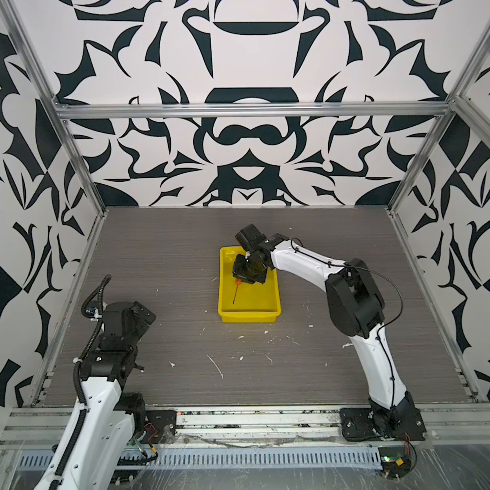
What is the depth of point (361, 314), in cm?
58.3
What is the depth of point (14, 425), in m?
0.771
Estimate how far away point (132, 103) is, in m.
0.952
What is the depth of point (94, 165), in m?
1.126
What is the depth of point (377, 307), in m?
0.601
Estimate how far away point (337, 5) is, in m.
0.762
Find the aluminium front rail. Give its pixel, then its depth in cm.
(451, 425), 77.2 cm
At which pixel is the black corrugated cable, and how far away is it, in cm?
(81, 397), 51.8 cm
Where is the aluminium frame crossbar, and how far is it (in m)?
(434, 110), 0.965 m
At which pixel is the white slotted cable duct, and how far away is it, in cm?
(319, 458), 71.6 cm
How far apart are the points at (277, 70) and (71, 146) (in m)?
0.703
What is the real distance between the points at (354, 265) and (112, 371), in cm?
49.3
